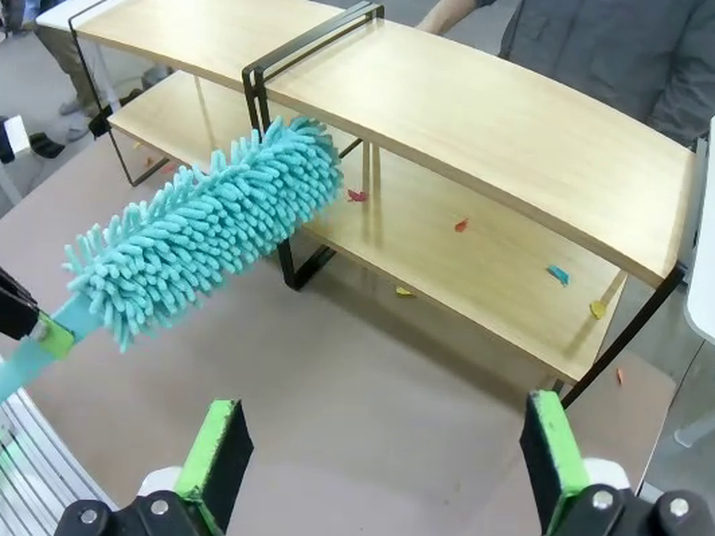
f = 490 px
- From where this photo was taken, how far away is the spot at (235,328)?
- 674 mm
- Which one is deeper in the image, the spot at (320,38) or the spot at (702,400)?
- the spot at (702,400)
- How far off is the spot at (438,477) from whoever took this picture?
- 545 mm
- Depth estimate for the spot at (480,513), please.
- 515 mm
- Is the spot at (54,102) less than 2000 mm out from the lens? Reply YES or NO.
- NO
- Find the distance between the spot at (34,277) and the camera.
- 731 mm
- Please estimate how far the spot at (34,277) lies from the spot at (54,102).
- 2546 mm
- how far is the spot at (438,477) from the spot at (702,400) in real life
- 1327 mm
